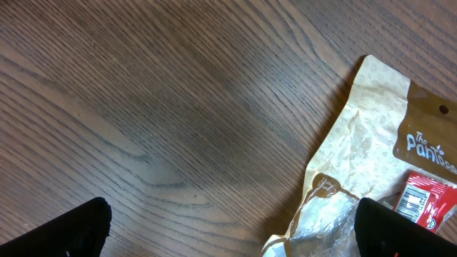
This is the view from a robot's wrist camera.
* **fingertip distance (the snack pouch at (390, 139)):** 14.3 cm
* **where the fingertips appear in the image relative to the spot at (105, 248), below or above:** above
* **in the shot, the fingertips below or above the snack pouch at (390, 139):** below
